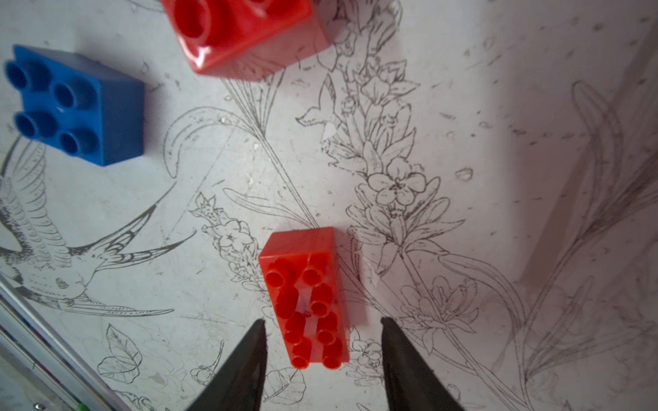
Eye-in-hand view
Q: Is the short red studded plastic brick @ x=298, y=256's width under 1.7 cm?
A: Nope.
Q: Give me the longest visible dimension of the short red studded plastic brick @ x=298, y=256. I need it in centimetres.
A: 6.3
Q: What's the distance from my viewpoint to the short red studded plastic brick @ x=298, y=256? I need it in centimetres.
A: 9.8
